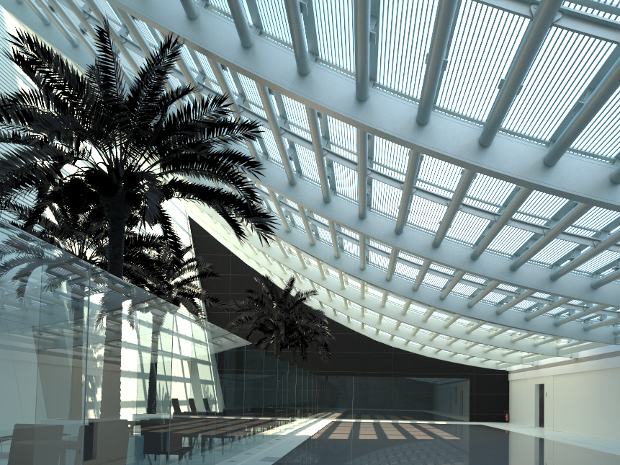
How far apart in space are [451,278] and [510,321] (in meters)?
3.87

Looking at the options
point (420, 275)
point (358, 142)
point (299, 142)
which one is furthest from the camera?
point (420, 275)

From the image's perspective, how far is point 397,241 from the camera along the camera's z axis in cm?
1543

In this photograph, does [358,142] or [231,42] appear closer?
[231,42]

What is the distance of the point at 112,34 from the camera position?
1363 centimetres

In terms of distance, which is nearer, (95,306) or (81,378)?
(81,378)

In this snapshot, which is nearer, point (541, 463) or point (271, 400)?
point (541, 463)

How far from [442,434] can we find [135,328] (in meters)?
19.1

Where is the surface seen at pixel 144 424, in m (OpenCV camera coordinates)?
(-2.14, 2.44, 7.79)

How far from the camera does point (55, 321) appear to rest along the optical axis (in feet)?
18.7

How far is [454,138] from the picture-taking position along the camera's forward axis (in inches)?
375

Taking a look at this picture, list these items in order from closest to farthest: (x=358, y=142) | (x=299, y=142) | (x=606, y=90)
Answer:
1. (x=606, y=90)
2. (x=358, y=142)
3. (x=299, y=142)

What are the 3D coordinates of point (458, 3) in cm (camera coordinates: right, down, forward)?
(163, -244, 752)

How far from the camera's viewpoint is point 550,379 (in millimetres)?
29520

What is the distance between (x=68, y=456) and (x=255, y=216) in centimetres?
509

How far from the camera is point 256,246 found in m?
28.3

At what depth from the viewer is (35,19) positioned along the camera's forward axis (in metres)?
17.7

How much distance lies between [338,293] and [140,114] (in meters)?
18.3

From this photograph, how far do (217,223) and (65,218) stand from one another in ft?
63.4

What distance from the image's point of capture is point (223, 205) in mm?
10083

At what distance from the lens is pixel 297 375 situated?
2617 centimetres

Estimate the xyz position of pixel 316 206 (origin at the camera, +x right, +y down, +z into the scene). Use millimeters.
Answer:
(160, -605, 15824)

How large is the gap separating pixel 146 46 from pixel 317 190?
5034 millimetres
